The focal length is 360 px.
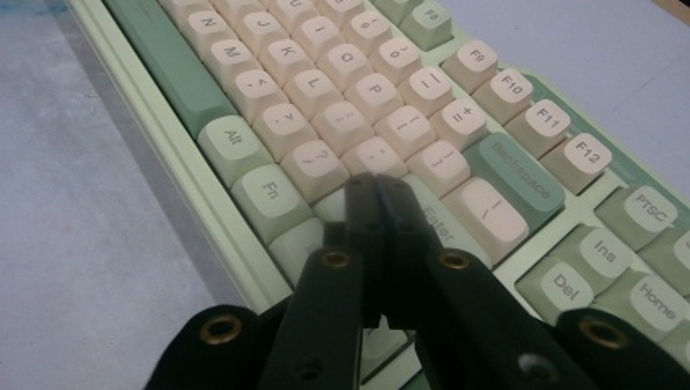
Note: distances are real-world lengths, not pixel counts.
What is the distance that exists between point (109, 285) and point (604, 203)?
17.4 cm

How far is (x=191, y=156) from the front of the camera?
0.118 m

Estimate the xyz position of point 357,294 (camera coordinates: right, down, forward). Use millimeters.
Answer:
(2, 17, 61)

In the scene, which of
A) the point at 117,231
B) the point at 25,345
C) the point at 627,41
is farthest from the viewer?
the point at 627,41

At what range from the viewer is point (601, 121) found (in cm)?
20.1

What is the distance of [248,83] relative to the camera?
0.127 meters

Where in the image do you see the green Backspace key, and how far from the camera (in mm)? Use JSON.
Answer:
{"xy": [515, 173], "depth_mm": 122}

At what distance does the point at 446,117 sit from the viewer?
130 mm

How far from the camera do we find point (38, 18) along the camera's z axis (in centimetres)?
16.3

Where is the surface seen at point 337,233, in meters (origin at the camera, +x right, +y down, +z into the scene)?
(-0.002, 0.009, 0.086)

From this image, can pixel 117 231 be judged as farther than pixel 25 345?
Yes

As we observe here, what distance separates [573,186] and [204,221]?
5.11 inches

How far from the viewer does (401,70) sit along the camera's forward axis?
139 mm

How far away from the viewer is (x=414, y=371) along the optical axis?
0.095 m

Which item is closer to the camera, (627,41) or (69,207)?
(69,207)

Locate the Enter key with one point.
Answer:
(436, 218)

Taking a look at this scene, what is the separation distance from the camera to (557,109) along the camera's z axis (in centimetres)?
13.4

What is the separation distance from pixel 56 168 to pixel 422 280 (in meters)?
0.138

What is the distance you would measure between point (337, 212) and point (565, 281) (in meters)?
0.073

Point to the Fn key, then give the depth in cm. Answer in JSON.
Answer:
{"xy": [270, 195], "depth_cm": 10.8}
